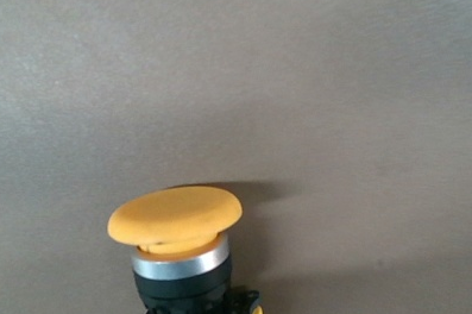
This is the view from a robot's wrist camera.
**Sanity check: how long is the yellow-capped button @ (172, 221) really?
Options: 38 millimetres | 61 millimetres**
38 millimetres

